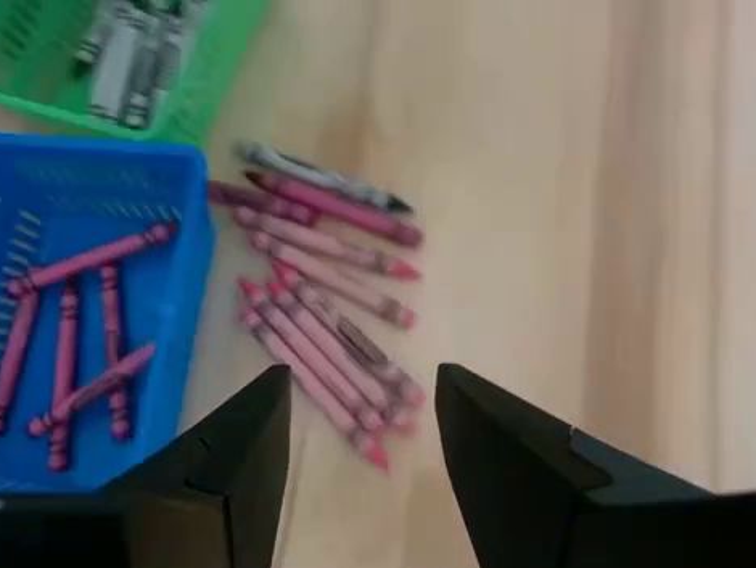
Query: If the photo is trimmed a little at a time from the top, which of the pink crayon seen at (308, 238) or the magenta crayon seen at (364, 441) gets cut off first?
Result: the pink crayon
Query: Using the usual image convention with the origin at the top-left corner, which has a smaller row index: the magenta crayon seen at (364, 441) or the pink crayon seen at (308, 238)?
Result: the pink crayon
